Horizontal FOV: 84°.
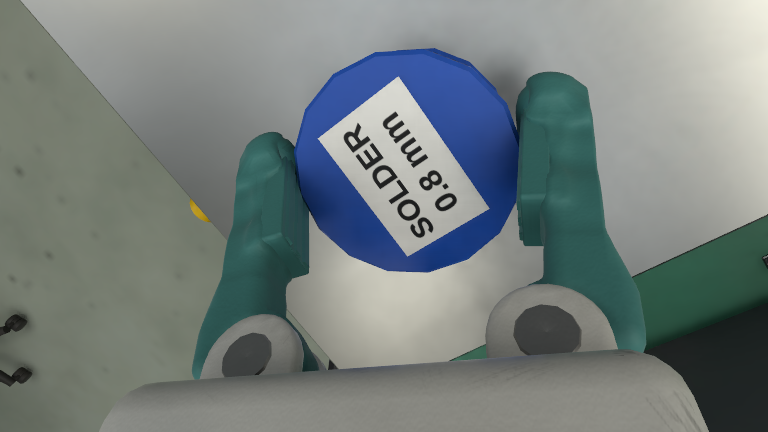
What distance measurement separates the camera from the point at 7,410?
1.78 meters

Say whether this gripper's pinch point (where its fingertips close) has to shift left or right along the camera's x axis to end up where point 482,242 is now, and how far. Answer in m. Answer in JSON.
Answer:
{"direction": "right", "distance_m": 0.020}

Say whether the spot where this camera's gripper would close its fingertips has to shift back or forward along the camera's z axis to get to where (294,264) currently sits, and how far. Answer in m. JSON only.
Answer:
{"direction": "back", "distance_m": 0.018}

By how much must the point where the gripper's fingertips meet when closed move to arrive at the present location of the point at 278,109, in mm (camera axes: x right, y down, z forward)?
(-45, -18, 38)

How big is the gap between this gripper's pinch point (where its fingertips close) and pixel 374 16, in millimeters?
49

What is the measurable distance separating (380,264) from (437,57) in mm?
57

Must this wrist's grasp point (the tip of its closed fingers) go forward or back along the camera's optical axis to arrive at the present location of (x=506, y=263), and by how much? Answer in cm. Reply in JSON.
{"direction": "forward", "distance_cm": 4.5}

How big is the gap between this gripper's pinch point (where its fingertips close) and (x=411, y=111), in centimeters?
1.7

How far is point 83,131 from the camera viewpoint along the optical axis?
4.026 ft

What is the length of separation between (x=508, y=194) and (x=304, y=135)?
0.05 metres

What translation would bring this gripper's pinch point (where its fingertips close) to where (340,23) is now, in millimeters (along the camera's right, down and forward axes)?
(-21, -43, 23)

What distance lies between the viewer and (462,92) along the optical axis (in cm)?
10.1

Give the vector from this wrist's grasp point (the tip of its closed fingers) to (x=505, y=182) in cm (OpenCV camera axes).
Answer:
(2.4, 1.4, -1.4)

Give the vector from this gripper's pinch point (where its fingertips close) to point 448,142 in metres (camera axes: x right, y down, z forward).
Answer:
(0.010, 0.004, -0.015)

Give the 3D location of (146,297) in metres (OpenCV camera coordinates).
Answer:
(-0.788, 0.270, 1.420)

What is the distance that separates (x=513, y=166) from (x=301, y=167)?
5.5 centimetres

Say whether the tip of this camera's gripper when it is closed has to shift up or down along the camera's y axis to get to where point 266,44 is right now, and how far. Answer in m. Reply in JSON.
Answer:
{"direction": "up", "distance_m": 0.038}

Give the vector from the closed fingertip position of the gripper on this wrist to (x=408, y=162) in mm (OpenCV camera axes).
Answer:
(0, 8, -12)

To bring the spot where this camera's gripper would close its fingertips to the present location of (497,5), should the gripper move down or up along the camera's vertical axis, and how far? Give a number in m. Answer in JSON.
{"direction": "up", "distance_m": 0.044}

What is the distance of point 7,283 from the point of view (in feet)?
4.94
